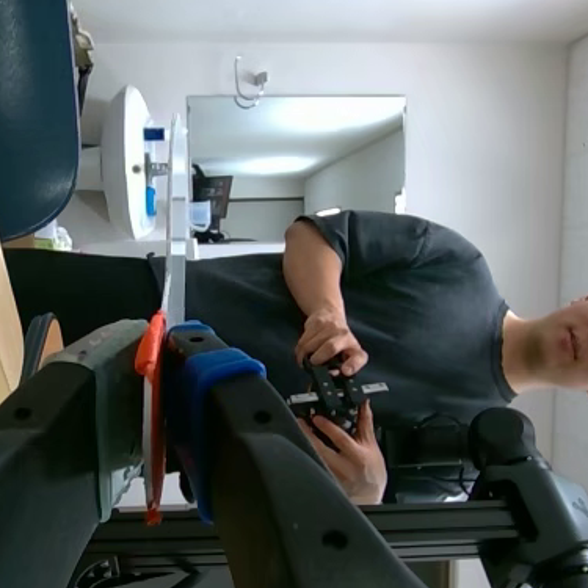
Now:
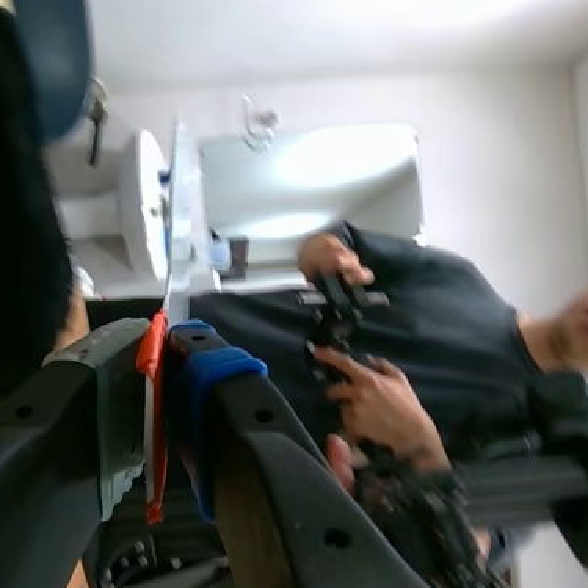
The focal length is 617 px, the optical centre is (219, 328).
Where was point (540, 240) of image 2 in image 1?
[516, 222]
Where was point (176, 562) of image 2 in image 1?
[137, 574]
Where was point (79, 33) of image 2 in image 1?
[64, 127]
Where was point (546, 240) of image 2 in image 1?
[522, 223]
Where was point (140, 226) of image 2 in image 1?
[122, 186]
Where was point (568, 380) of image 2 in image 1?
[510, 421]
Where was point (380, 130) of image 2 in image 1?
[371, 99]
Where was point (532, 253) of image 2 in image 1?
[507, 234]
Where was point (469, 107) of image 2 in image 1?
[462, 81]
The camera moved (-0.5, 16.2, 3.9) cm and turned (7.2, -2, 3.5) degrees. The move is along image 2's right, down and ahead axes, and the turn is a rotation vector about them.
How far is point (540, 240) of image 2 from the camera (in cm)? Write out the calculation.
In image 1: (516, 222)
Lens distortion: small
With the camera's turn undone = (516, 222) rotated by (-7.2, 2, -3.5) degrees = (533, 281)
Parallax in y = 281 - 240 = 41 px
Pixels from centre = 281 - 328 = -47 px
Depth = (focal length × move down - pixels from centre × move ahead) / parallax = (617 × 16.2 - (-47) × 3.9) / 41 = (9995.4 - (-183.3)) / 41 = 10178.7 / 41 = 248.3 cm
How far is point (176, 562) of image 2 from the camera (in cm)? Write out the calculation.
In image 1: (137, 574)
Lens distortion: small
With the camera's turn undone = (137, 574) rotated by (-7.2, 2, -3.5) degrees = (173, 672)
Parallax in y = 672 - 562 = 110 px
Pixels from centre = 672 - 328 = 344 px
Depth = (focal length × move down - pixels from centre × move ahead) / parallax = (617 × 16.2 - 344 × 3.9) / 110 = (9995.4 - 1341.6) / 110 = 8653.8 / 110 = 78.7 cm
